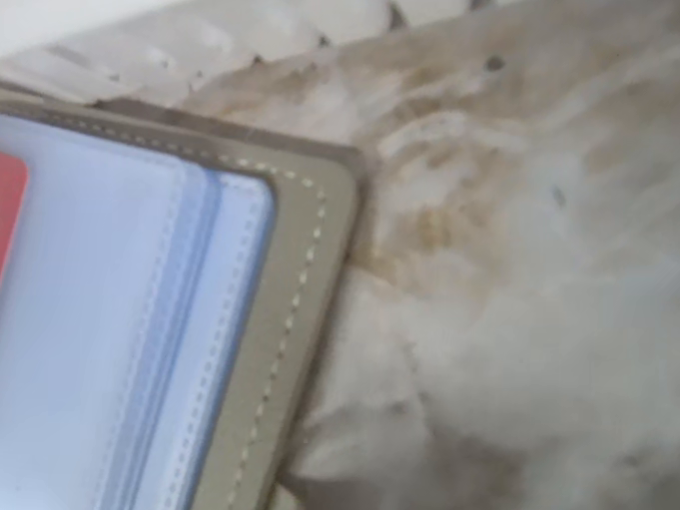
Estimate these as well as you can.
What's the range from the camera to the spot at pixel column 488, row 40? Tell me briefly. Maybe 9.3cm.
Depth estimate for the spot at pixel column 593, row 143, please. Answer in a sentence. The depth is 8.8cm.
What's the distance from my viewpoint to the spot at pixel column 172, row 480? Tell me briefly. Somewhere near 9.2cm.
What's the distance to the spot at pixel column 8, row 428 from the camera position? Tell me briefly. About 9.9cm from the camera.
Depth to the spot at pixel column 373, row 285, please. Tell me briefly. Approximately 9.3cm.
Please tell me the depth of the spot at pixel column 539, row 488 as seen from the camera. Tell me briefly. Approximately 8.4cm.
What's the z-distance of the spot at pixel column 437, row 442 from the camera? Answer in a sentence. It's 8.8cm away.
